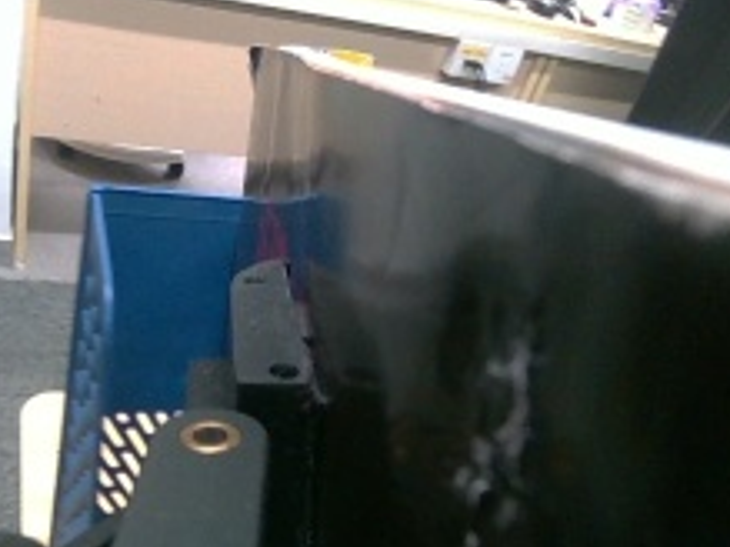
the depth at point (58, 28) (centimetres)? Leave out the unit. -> 132.4
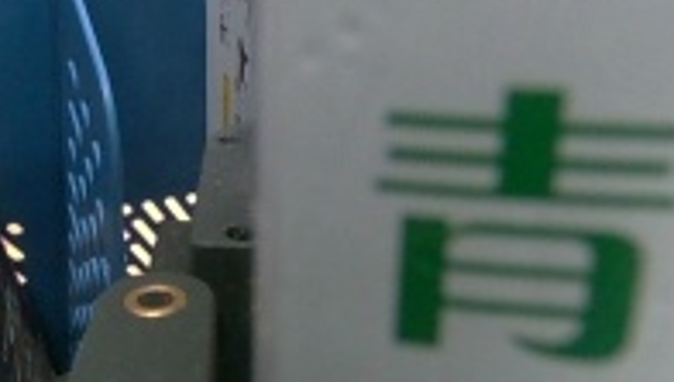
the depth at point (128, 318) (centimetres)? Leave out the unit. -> 7.9
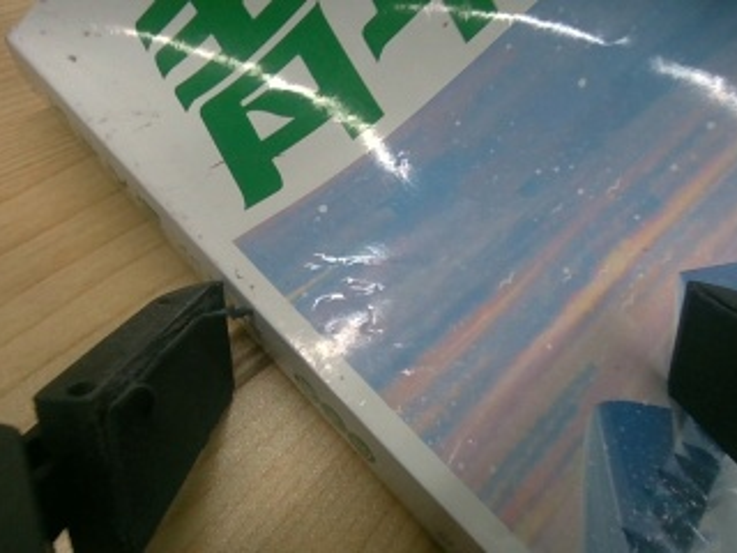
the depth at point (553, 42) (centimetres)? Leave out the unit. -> 13.2
